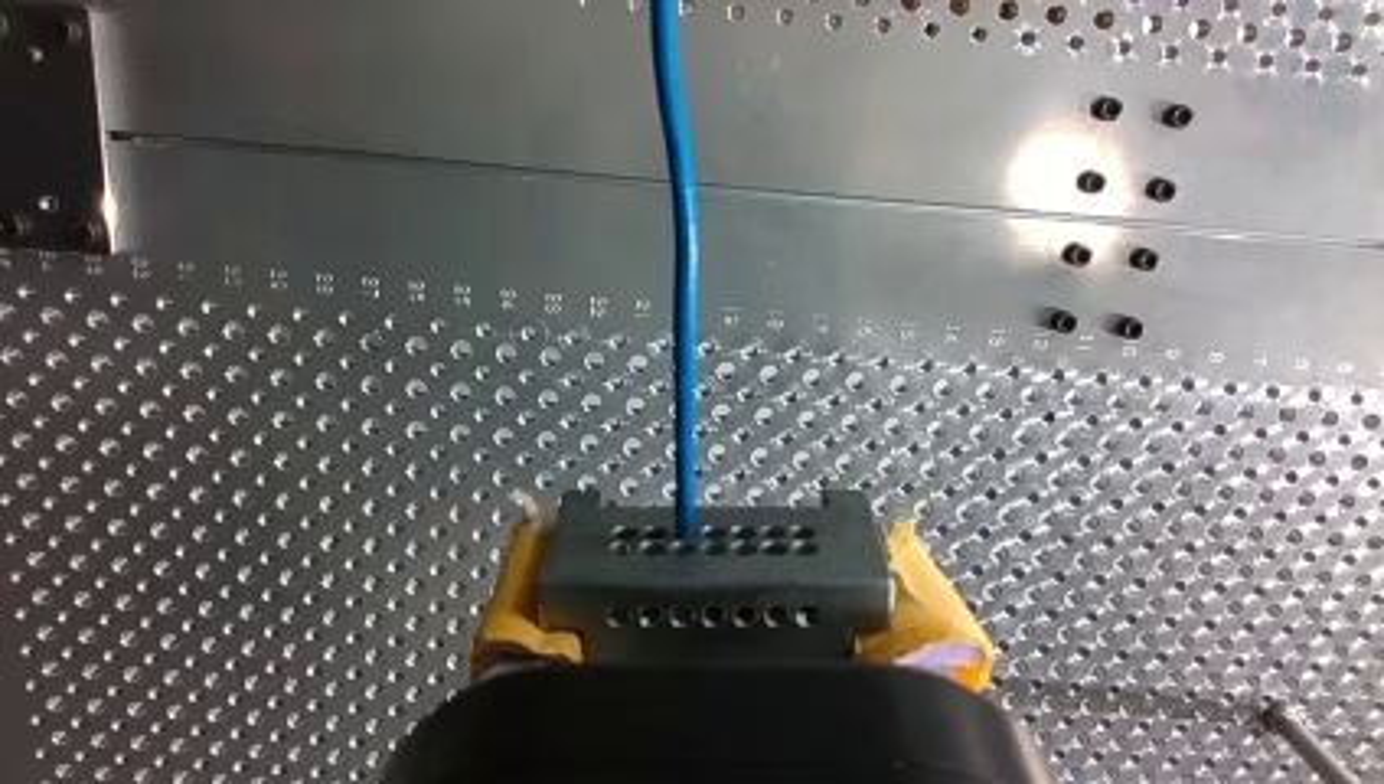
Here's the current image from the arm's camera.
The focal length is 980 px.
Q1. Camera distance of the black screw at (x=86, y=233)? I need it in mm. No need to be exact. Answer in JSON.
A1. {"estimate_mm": 421}

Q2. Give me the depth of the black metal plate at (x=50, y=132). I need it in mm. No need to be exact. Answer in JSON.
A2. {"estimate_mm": 410}

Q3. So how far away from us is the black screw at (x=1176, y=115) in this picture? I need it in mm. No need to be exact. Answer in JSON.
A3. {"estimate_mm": 411}

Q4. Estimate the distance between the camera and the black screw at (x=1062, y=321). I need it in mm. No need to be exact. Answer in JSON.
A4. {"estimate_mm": 438}

